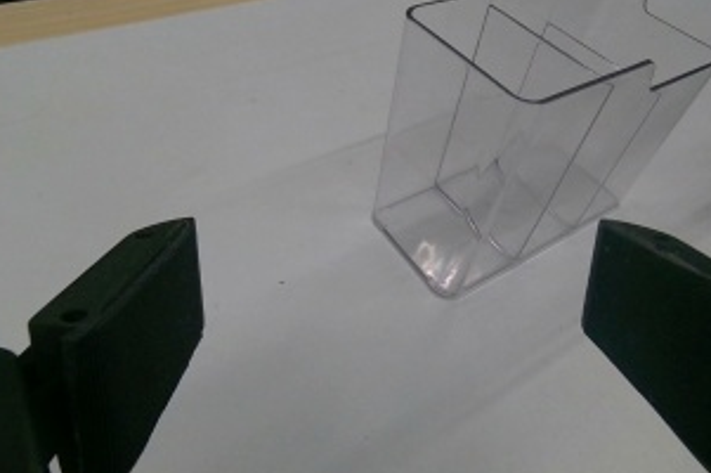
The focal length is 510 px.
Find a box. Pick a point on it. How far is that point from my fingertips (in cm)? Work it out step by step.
Where the fingertips would meet: pixel (407, 252), depth ≈ 11.2 cm
Box: pixel (539, 119), depth ≈ 15.1 cm
Ahead = object depth - fingertip depth = 15.1 - 11.2 = 3.9 cm
Right of the fingertips ≈ 4.3 cm
Down from the fingertips ≈ -3.9 cm
Straight-line distance = √(ahead² + right² + down²) = √(3.9² + 4.3² + (-3.9)²) = 7.0 cm
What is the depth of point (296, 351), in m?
0.201
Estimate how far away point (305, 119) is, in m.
0.292
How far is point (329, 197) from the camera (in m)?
0.256
